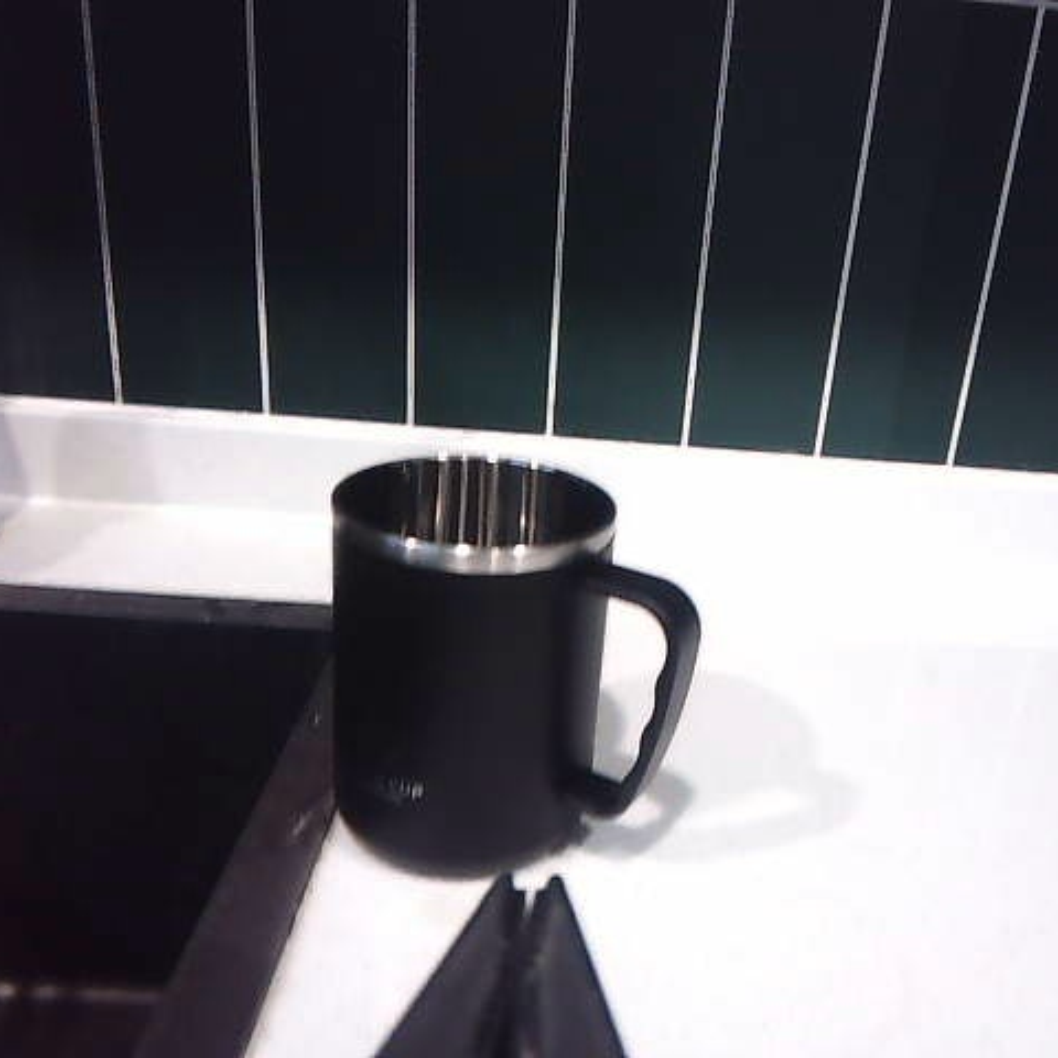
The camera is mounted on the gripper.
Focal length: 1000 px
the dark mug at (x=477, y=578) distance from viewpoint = 27 centimetres
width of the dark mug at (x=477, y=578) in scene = 11 centimetres
